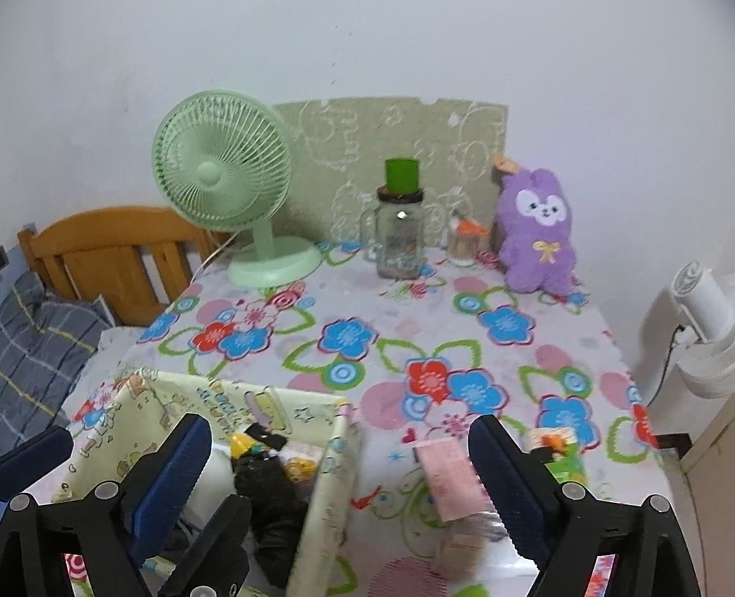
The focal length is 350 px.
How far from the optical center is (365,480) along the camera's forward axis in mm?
271

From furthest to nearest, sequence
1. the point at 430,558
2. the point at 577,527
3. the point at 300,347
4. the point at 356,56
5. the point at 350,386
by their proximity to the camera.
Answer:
1. the point at 356,56
2. the point at 300,347
3. the point at 350,386
4. the point at 430,558
5. the point at 577,527

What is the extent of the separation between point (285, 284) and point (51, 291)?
1038 mm

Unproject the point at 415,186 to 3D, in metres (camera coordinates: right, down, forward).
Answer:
(0.072, -0.164, 0.484)

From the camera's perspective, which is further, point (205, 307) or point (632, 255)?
point (632, 255)

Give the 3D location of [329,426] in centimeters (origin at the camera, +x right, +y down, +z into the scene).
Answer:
(-2.7, 9.4, 24.0)

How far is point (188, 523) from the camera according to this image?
0.197m

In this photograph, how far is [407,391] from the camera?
0.357 meters

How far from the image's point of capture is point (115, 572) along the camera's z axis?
36 mm

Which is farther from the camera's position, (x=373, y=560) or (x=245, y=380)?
(x=245, y=380)

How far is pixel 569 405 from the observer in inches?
12.74

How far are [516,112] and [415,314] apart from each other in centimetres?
39.6

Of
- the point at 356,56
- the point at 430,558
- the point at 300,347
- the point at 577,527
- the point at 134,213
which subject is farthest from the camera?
the point at 134,213

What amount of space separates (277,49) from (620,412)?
75.0 centimetres

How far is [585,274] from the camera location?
24.65 inches

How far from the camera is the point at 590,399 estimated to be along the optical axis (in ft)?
1.074

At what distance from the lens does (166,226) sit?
2.227ft

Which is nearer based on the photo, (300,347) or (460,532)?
(460,532)

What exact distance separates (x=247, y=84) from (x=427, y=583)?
29.53 inches

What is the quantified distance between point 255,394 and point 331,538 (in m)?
0.117

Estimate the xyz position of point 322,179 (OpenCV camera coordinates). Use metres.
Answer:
(-0.082, -0.225, 0.622)

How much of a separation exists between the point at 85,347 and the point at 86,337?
0.038 metres

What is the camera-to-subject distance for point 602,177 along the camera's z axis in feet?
1.694
